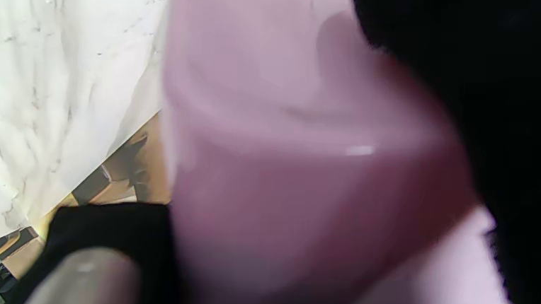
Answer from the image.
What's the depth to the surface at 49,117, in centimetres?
Maybe 40.1 cm.
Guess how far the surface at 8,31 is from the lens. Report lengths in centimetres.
Depth: 25.6 cm.
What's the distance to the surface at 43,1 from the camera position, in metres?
0.249 m or so.
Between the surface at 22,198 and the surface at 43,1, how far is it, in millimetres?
Approximately 416 mm.
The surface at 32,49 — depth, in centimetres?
28.5 cm.
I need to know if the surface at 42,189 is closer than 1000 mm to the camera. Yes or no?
Yes.
